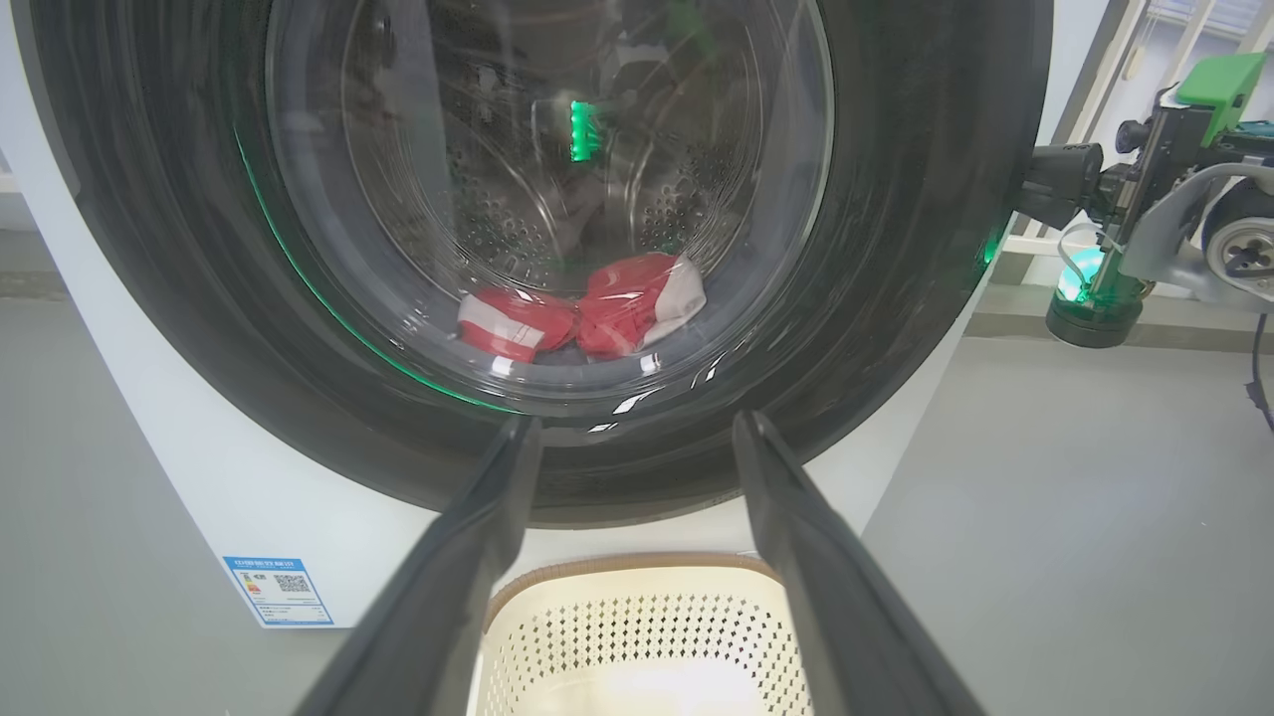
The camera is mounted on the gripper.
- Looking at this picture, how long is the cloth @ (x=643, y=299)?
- approximately 10.5 cm
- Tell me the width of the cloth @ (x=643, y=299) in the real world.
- approximately 7.1 cm
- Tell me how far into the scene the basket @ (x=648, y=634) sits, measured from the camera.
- approximately 49.6 cm
